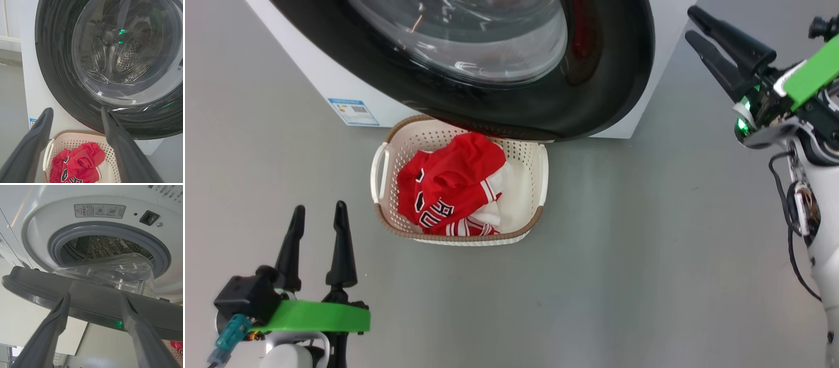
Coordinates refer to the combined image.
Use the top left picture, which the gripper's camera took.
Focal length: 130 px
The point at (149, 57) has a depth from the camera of forty centimetres.
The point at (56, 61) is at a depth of thirty-six centimetres.
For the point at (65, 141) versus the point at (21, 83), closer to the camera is the point at (65, 141).
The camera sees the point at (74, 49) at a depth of thirty-six centimetres.
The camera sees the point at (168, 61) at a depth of forty centimetres.
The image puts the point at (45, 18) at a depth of twenty-nine centimetres.
